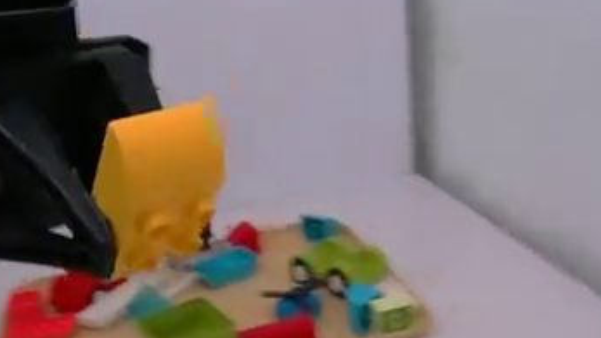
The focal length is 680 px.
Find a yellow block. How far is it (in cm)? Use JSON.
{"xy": [160, 172], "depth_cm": 18.8}
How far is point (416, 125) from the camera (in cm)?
92.7
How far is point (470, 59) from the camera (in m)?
0.78
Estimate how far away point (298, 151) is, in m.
0.90
